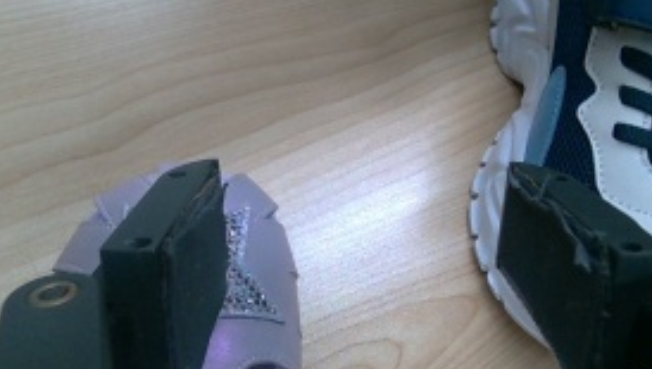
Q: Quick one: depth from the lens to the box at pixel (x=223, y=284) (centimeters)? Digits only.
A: Box not visible
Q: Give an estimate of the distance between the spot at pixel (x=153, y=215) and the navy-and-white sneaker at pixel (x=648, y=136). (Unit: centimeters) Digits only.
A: 15.9
